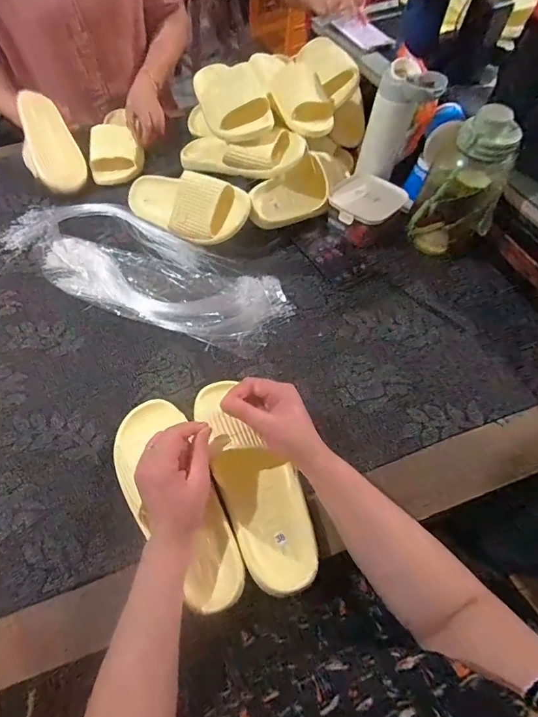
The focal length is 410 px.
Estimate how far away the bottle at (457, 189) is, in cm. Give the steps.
Endpoints: (500, 104), (434, 255)
Physical span ≈ 25.0 cm
Span in the image = √((500 - 434)² + (255 - 104)²) = 165 px
Depth = focal length · physical span / span in the image = 410 · 25.0 / 165 = 62.1 cm
